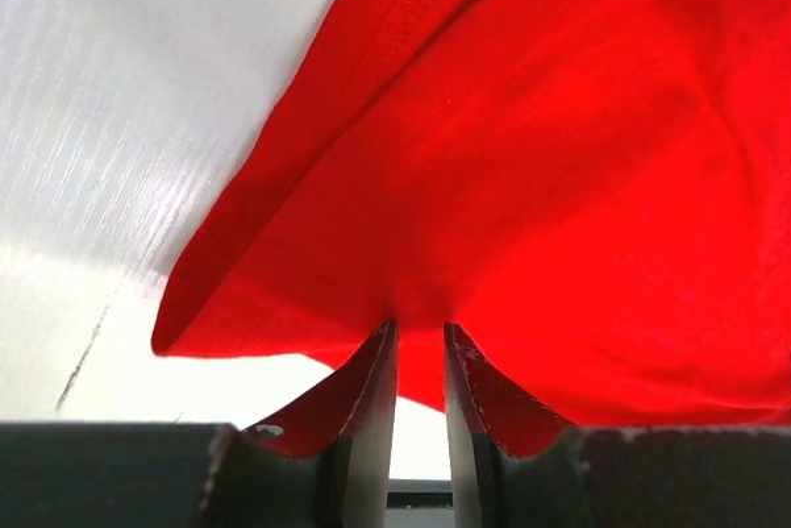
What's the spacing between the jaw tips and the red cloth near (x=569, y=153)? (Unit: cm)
6.7 cm
